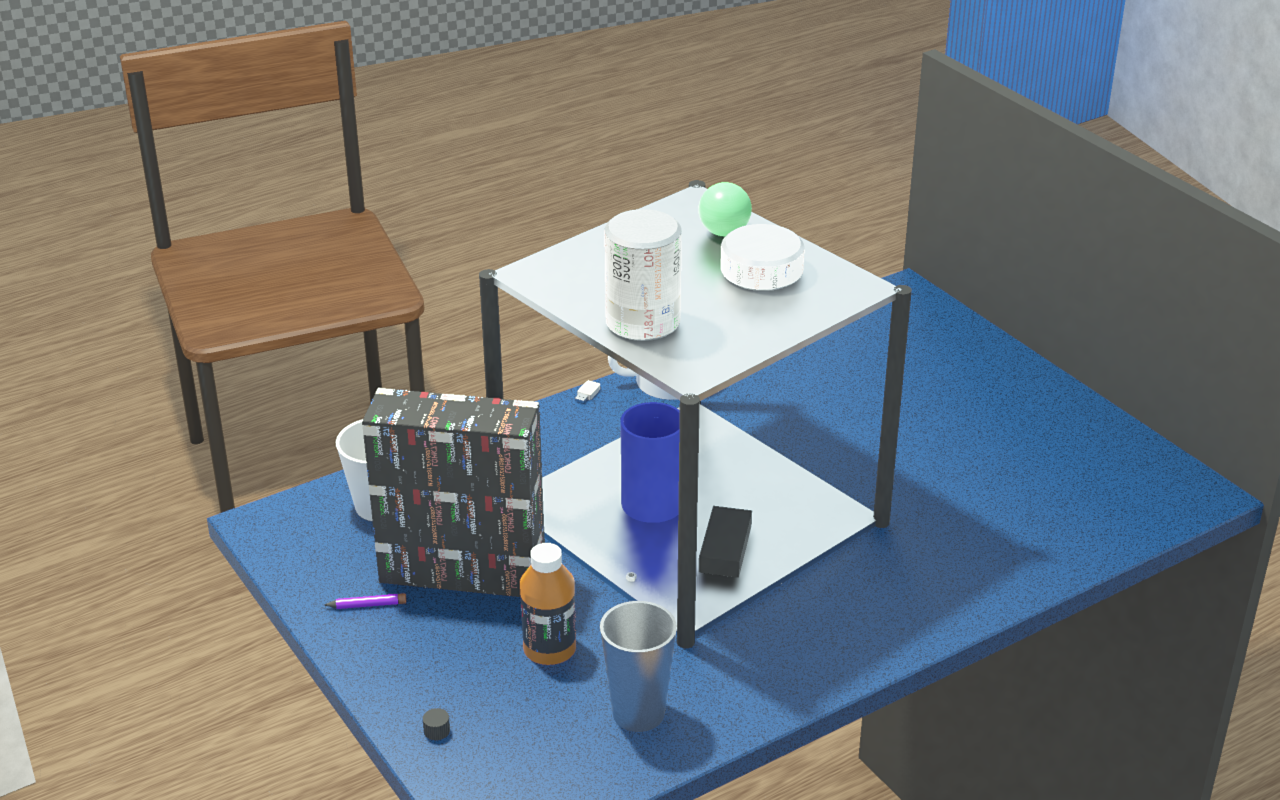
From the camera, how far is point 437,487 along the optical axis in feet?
6.210

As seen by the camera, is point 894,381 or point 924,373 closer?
point 894,381

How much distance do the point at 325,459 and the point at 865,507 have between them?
1903mm

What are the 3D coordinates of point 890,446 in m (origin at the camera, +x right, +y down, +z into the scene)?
(0.269, 0.050, 1.993)

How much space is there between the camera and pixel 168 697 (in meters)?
3.187

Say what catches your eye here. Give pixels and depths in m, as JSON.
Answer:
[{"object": "ball", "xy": [724, 208], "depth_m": 1.945}, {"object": "bottle", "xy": [548, 607], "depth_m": 1.831}]

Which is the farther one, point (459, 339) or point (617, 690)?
point (459, 339)

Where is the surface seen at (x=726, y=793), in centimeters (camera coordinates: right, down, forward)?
(14.0, 63.7, 300.2)

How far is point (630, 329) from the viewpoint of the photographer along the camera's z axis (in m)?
1.803

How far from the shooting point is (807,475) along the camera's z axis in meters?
2.122

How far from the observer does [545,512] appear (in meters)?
2.066

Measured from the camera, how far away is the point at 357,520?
2069 mm

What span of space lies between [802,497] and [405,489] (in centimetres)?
46.4

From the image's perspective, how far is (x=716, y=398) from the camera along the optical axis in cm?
226.6

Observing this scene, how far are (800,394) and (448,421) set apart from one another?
56.9cm

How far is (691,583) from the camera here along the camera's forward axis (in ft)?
6.058

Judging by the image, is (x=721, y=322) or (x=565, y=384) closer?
(x=721, y=322)

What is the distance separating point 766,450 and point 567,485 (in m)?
0.240
